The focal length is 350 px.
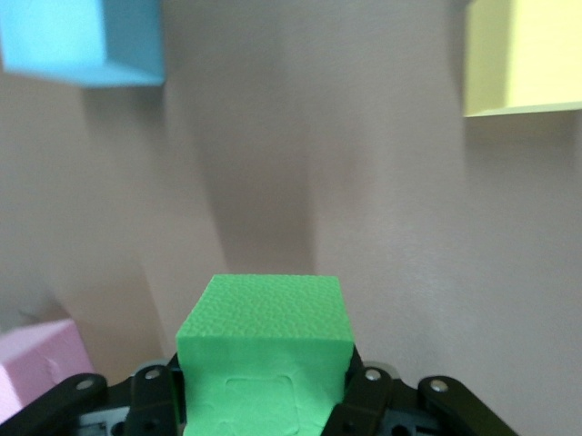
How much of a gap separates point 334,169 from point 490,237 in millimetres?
109

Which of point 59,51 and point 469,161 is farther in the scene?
point 469,161

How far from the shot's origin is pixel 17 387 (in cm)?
23.5

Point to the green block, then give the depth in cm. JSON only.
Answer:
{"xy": [264, 341], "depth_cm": 11.3}

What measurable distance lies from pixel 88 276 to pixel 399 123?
0.841 ft

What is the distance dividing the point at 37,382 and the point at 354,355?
0.25m

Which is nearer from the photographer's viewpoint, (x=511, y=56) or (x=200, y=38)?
(x=511, y=56)

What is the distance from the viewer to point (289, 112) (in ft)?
0.74

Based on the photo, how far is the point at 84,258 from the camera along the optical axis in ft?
0.89

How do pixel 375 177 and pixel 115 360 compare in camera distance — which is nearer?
pixel 375 177

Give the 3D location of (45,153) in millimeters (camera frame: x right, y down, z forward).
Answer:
(-184, -50, 258)

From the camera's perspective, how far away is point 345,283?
244 millimetres

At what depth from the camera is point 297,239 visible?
24.3 cm

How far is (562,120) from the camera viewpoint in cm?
20.3

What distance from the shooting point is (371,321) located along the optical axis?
0.25 meters

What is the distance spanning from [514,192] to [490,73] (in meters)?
0.08

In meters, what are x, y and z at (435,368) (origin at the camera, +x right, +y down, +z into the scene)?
(0.100, 0.104, 0.247)

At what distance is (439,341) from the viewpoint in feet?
0.80
